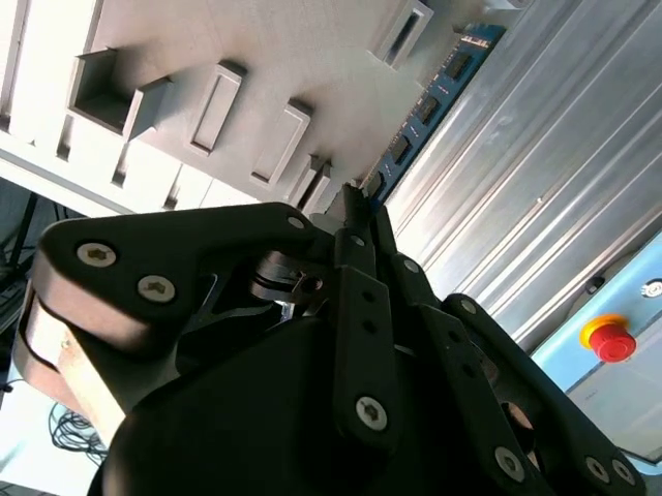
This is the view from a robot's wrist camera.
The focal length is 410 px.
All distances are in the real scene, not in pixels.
The spot at (462, 282) lies at a distance from the spot at (341, 192) of about 0.215 m.
From the lens, the spot at (202, 420) is about 0.060 m away.
The range from the camera to the spot at (509, 329) is 0.369 m.
Going straight from the spot at (202, 420) to the spot at (509, 329) covers 0.362 m.
